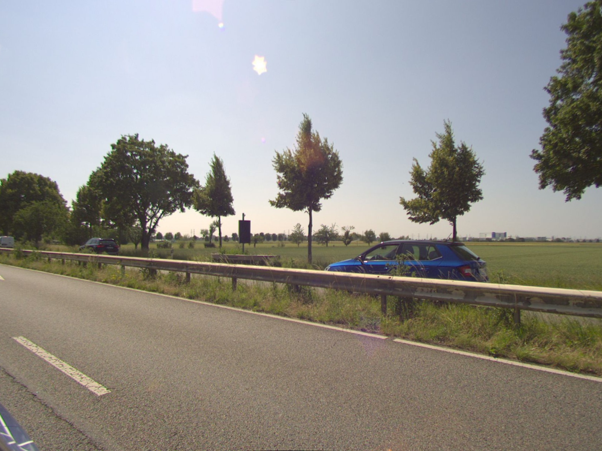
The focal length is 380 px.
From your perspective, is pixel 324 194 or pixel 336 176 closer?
pixel 336 176

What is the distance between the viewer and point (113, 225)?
46202 millimetres

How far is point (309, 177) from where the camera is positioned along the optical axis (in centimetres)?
2596

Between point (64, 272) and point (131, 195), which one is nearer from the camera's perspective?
point (64, 272)

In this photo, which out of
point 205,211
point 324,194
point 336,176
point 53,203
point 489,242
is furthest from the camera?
point 53,203

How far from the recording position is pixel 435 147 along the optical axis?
2121 cm

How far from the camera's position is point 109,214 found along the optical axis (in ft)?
130

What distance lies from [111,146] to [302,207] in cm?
2084

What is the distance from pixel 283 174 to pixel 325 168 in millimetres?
3132

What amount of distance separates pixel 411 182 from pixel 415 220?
7.55ft

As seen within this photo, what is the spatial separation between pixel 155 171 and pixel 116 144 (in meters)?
4.79

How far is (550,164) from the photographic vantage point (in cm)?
1563

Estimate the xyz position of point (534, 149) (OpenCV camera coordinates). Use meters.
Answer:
(9.95, -3.18, 16.21)

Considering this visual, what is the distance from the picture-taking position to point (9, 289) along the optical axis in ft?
34.1

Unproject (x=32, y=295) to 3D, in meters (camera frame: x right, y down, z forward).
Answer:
(-6.72, 1.71, 9.24)

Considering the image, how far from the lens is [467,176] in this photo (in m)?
20.7

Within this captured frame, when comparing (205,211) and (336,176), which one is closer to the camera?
(336,176)

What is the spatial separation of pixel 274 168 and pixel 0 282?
57.7 feet

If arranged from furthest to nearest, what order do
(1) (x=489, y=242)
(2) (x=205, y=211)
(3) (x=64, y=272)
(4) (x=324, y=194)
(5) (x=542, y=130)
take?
(2) (x=205, y=211) > (4) (x=324, y=194) > (5) (x=542, y=130) > (3) (x=64, y=272) > (1) (x=489, y=242)

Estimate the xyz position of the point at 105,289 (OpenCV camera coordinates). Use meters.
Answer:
(-5.44, 1.72, 10.32)

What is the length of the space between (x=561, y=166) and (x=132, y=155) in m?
34.1

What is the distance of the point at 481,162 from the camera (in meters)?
20.4

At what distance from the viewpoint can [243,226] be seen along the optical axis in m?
24.1
